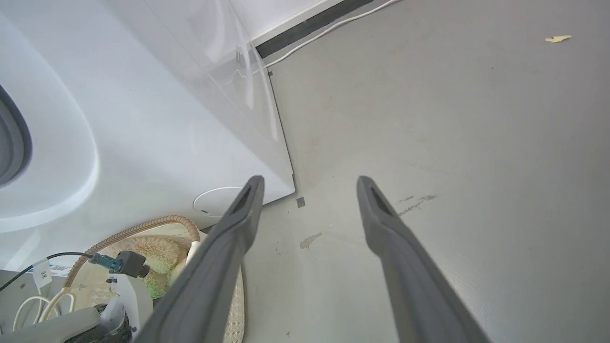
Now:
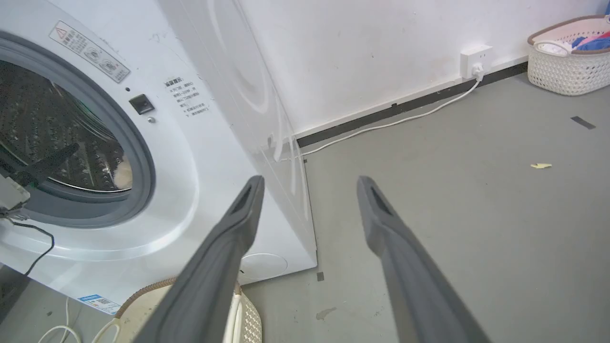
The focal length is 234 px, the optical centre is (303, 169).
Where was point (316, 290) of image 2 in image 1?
[297, 218]
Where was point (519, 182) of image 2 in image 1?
[531, 63]
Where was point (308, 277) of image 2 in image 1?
[286, 205]
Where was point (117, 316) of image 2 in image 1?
[67, 284]
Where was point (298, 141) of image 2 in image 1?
[258, 49]
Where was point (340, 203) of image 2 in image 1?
[317, 117]
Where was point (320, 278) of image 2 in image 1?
[301, 204]
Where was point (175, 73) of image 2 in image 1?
out of view
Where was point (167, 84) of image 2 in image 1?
out of view
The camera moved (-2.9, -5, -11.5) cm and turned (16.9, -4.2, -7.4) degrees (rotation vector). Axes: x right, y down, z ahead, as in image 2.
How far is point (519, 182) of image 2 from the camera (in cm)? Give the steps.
Match in image 1: (531, 63)
Lens distortion: too large to triangulate
Estimated depth ≈ 55.2 cm
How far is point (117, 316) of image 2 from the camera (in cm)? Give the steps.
Match in image 1: (67, 284)
Lens distortion: too large to triangulate
Estimated depth ≈ 46.5 cm
